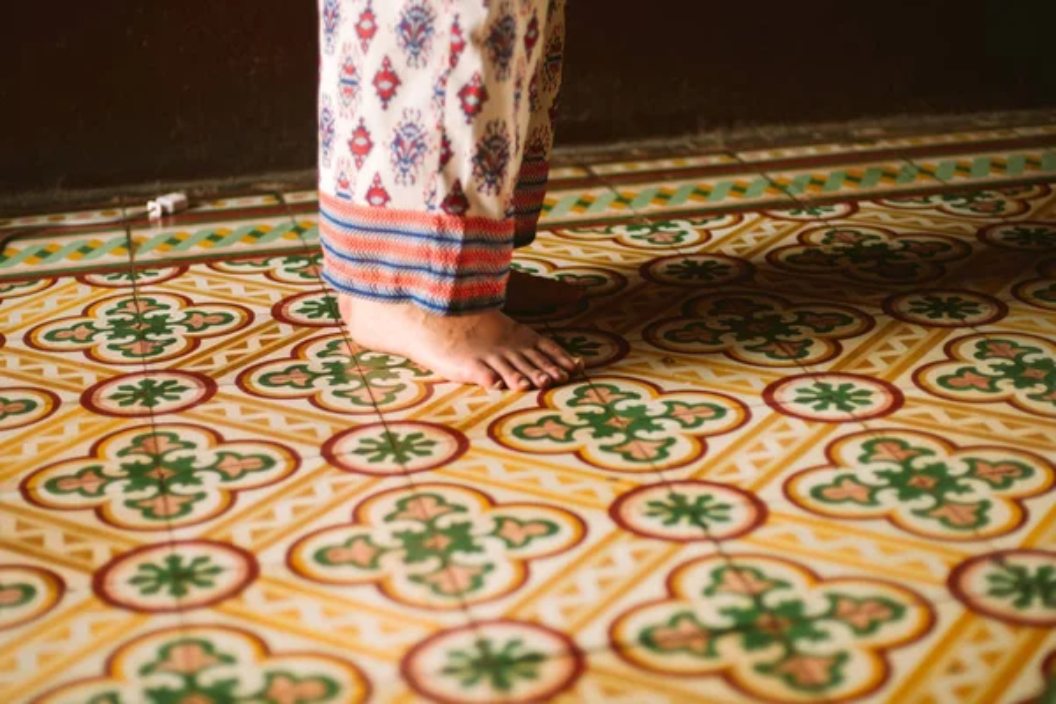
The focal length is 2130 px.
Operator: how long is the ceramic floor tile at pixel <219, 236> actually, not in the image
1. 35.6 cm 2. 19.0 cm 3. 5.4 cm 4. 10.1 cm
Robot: 2
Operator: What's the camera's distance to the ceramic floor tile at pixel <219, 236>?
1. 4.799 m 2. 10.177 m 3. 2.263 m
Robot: 3
